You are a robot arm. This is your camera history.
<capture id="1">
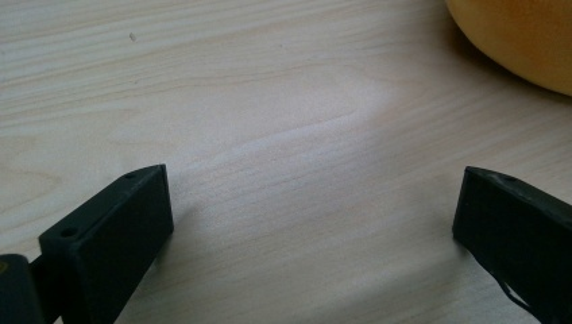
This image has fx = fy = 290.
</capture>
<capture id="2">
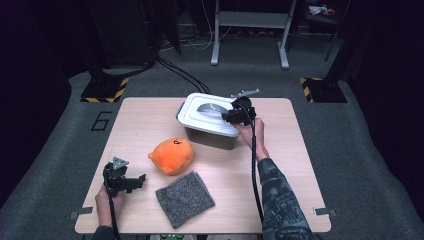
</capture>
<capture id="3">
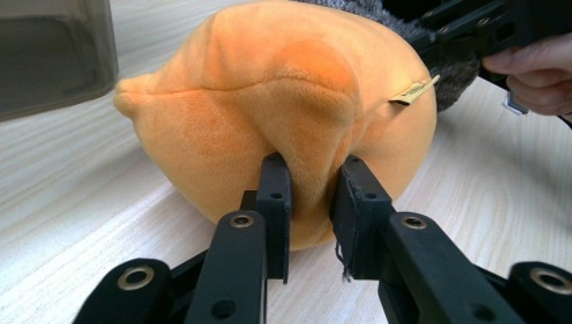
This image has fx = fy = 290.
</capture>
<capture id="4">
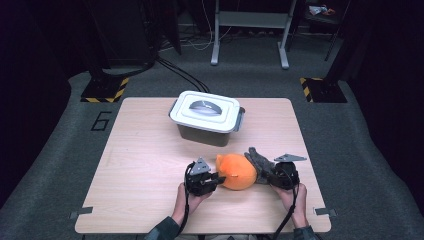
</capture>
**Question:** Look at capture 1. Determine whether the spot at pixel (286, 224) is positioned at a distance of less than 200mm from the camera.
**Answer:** Yes.

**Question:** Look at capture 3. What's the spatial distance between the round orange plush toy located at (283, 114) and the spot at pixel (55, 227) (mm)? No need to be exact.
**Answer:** About 135mm.

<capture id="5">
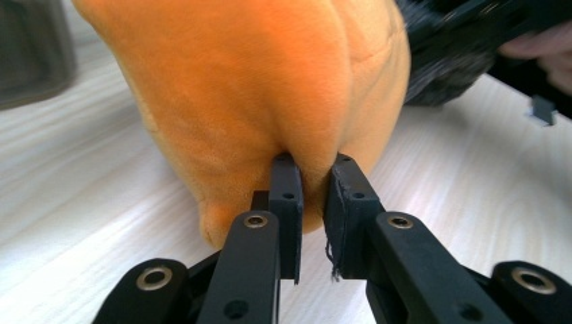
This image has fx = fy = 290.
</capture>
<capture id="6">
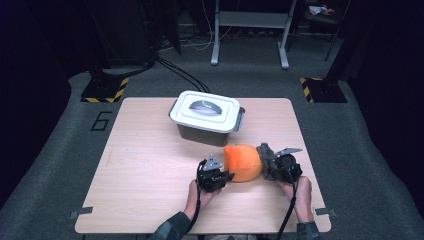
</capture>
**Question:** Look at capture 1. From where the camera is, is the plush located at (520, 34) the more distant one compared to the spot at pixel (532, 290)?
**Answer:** Yes.

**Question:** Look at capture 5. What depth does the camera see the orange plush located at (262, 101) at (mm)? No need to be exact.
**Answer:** About 96mm.

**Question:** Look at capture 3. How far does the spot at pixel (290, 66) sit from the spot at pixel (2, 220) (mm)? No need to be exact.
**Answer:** About 160mm.

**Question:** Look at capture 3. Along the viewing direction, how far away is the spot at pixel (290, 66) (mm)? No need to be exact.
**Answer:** About 80mm.

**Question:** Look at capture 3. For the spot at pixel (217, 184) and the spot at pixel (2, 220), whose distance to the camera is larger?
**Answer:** The spot at pixel (2, 220).

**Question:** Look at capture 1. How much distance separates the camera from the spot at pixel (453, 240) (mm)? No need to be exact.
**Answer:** About 99mm.

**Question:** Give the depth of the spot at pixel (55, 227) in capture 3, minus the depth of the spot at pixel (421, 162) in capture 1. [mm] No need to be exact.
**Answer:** 34mm.

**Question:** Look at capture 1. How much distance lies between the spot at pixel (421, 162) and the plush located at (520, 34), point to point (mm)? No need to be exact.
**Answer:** About 56mm.

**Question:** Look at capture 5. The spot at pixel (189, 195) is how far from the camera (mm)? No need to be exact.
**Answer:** About 148mm.

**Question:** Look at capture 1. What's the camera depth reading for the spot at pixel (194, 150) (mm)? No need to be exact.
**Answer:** About 113mm.

